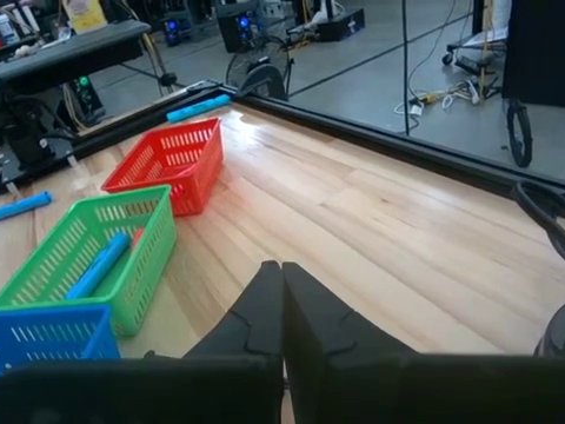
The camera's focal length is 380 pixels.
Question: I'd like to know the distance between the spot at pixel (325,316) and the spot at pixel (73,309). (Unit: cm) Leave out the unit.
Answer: 23.7

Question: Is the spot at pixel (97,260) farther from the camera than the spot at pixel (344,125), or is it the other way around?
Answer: spot at pixel (344,125)

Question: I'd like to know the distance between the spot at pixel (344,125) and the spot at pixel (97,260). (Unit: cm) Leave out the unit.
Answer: 34.1

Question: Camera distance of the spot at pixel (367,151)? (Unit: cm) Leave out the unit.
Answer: 46.3

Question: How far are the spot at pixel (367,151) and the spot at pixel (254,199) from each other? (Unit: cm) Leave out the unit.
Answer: 14.8

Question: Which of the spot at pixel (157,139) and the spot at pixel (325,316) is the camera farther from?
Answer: spot at pixel (157,139)

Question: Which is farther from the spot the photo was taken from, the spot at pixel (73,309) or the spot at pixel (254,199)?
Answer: spot at pixel (254,199)

